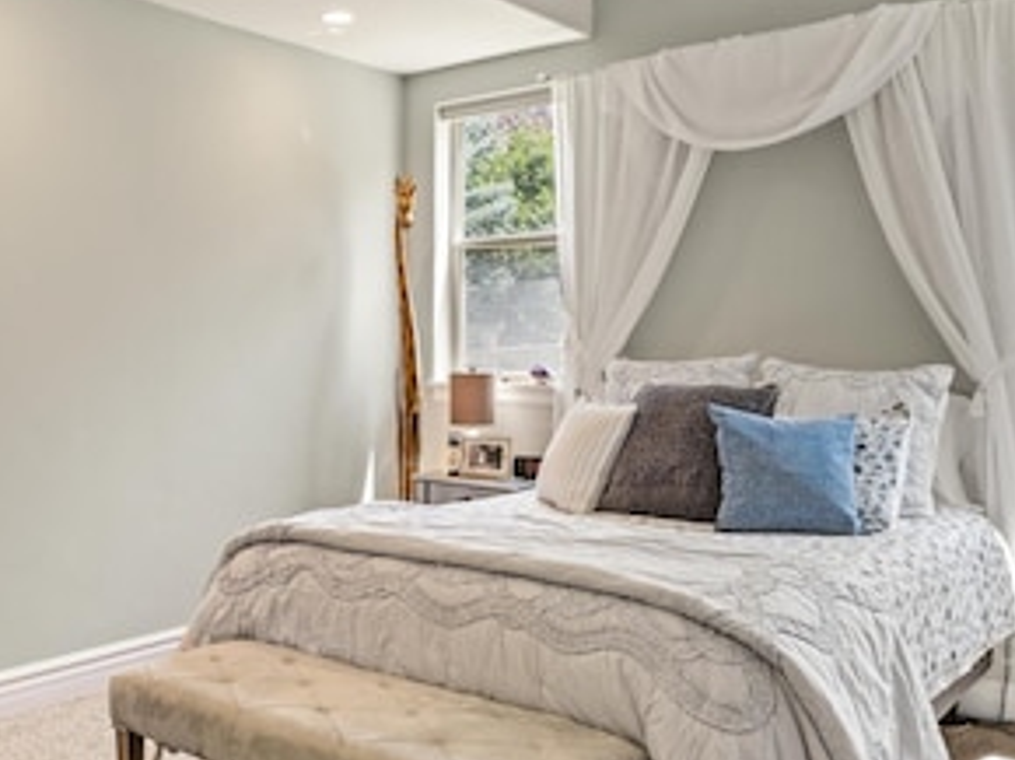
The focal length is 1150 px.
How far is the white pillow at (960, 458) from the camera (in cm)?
365.8
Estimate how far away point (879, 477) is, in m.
3.27
